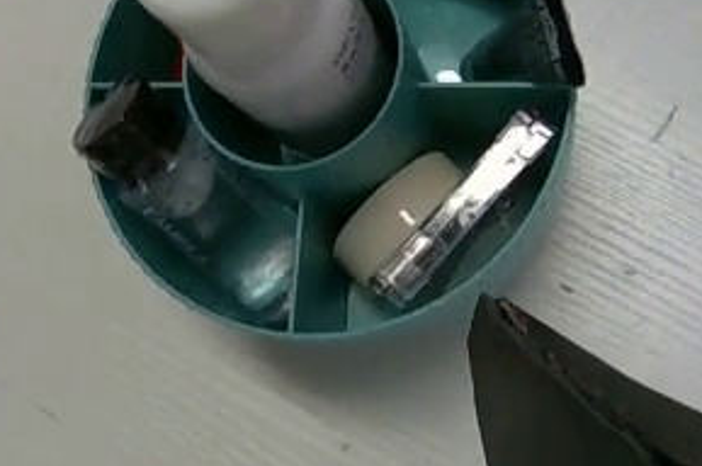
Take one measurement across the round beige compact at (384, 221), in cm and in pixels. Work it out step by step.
Physical span ≈ 4.6 cm
Edge pixels: (344, 266), (446, 155)
Span in the image = √((446 - 344)² + (266 - 155)²) = 151 px
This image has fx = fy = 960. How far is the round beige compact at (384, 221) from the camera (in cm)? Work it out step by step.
Depth = focal length × physical span / span in the image = 960 × 4.6 / 151 = 29.2 cm
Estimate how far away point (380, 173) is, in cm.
27.9
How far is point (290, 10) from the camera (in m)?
0.21
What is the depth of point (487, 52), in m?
0.28
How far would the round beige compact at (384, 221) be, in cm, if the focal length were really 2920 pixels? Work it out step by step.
Depth = focal length × physical span / span in the image = 2920 × 4.6 / 151 = 89.0 cm
